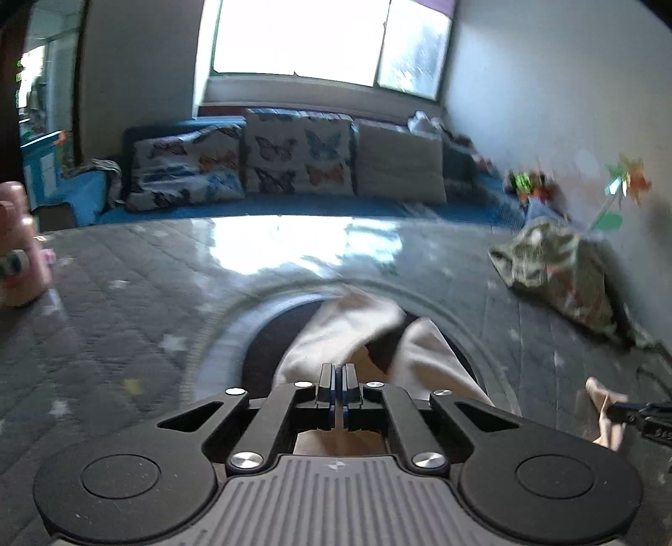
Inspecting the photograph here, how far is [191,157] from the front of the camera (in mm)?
1387

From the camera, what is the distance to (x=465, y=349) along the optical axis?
1.060 feet

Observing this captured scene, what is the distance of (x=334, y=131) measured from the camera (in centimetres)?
159.1

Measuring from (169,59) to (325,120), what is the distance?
1.04m

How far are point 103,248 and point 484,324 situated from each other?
0.55 m

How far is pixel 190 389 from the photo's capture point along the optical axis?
23.0 cm

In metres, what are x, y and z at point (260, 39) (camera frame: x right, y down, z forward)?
(-0.641, -2.062, 1.831)

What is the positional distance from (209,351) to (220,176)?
143.1 cm

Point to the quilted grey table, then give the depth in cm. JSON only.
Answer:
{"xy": [126, 294], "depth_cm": 30.6}

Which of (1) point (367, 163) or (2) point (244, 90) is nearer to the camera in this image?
(1) point (367, 163)

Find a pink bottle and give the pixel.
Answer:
(17,252)

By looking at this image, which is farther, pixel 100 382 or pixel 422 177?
pixel 422 177

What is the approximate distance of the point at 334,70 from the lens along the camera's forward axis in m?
2.16

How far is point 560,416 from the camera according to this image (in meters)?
0.25

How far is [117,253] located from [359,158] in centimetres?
161.4

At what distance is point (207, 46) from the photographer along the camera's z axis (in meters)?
1.54

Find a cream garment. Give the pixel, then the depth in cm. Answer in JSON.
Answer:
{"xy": [424, 349], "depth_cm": 28.6}

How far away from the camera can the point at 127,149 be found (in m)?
1.31

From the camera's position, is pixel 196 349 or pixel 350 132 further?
pixel 350 132

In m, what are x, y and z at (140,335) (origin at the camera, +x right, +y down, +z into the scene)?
(-0.198, 0.039, 0.264)
